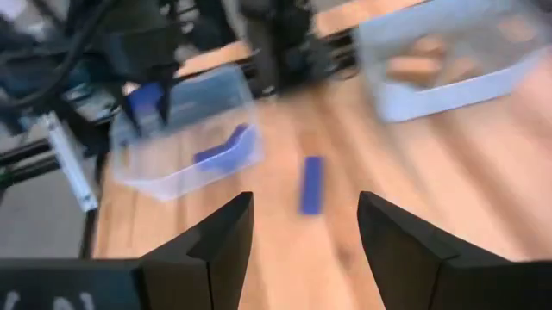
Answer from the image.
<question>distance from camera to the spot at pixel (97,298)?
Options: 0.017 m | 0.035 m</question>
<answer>0.035 m</answer>
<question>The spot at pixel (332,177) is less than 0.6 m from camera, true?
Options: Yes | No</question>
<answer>Yes</answer>
